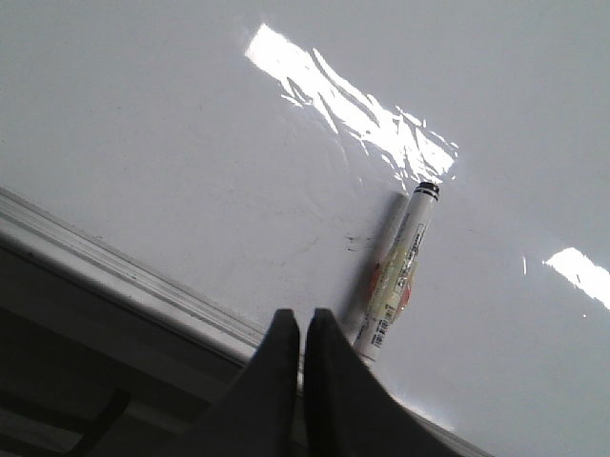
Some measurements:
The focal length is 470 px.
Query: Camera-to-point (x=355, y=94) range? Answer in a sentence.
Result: It's 28.1 cm away.
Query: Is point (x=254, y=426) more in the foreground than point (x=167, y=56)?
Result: yes
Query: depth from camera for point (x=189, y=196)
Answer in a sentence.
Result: It's 23.7 cm away.
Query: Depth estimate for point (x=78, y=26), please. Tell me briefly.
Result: Depth: 21.7 cm.
